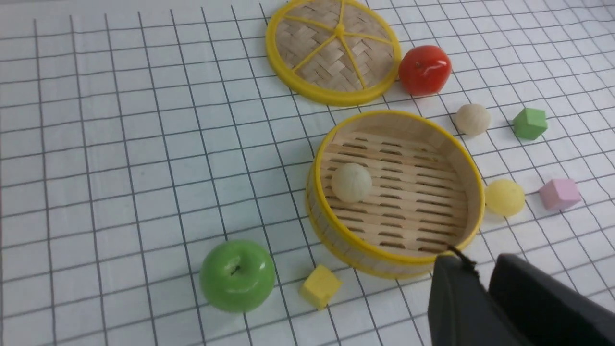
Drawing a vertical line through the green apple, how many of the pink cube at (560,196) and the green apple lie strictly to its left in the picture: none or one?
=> none
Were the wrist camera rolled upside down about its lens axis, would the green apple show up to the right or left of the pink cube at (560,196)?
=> right
